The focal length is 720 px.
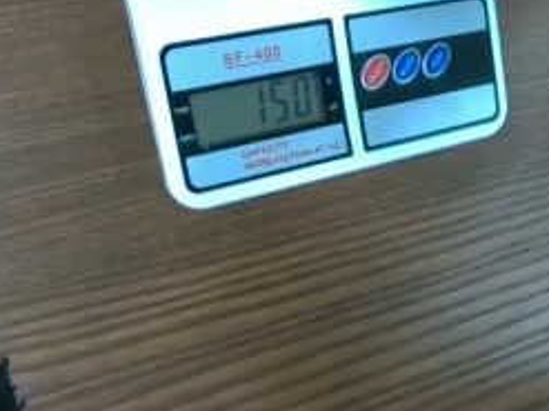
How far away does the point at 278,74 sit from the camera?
0.904ft

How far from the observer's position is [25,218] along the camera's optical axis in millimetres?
273

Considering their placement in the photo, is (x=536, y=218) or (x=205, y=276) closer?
(x=205, y=276)

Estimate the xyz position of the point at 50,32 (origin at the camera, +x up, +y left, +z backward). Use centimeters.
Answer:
(6.3, 8.0, -27.1)

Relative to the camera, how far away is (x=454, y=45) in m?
0.296

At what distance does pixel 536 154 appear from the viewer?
1.093ft

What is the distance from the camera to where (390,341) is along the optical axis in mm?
316

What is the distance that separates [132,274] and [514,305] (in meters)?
0.174

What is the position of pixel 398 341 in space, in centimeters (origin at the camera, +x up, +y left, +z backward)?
(-5.9, -5.5, -31.7)

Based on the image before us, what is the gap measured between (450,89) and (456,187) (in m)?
0.048

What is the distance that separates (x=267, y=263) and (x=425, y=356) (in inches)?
3.38

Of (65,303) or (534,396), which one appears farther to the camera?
(534,396)

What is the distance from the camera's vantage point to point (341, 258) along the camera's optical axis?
30.8 cm

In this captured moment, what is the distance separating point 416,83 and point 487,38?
0.040 metres

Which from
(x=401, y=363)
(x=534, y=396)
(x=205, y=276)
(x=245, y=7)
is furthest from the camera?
(x=534, y=396)

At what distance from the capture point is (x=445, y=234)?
321 millimetres

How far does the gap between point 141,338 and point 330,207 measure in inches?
3.55

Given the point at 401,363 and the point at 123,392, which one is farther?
the point at 401,363

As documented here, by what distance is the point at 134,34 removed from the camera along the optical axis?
0.261 m

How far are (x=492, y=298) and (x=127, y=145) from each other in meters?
0.177

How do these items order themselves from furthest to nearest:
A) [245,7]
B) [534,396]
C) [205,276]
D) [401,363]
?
1. [534,396]
2. [401,363]
3. [205,276]
4. [245,7]

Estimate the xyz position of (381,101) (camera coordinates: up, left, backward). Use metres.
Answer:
(0.043, -0.044, -0.290)

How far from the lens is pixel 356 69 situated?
285mm
